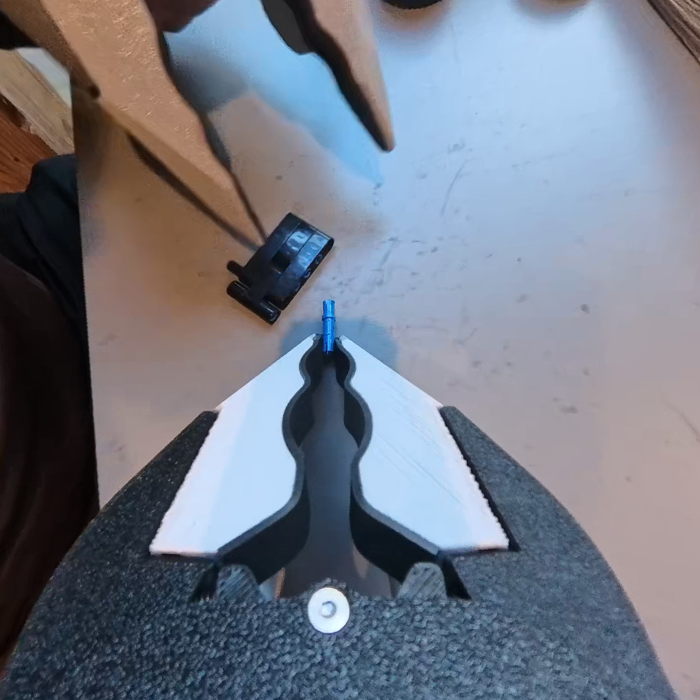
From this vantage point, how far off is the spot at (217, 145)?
approximately 7.4 in
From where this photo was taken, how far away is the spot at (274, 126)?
approximately 7.4 in
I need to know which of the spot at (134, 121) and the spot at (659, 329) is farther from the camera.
the spot at (659, 329)
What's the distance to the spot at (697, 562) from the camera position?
approximately 5.0 in
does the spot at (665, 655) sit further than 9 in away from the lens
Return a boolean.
false
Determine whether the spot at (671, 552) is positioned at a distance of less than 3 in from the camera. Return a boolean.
false
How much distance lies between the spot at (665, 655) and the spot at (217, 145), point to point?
approximately 10.8 in
